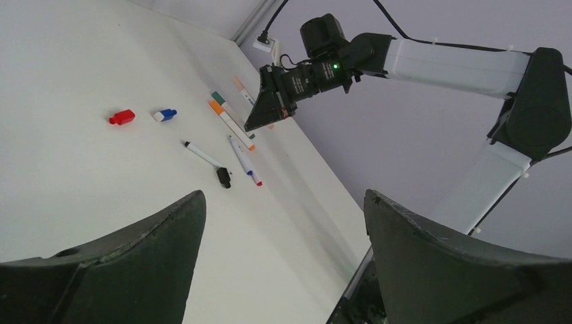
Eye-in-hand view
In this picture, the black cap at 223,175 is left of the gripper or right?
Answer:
Left
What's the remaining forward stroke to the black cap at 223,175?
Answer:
7.4 in
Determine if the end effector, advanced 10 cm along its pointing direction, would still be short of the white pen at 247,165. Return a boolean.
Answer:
True
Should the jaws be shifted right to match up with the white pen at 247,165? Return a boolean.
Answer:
False
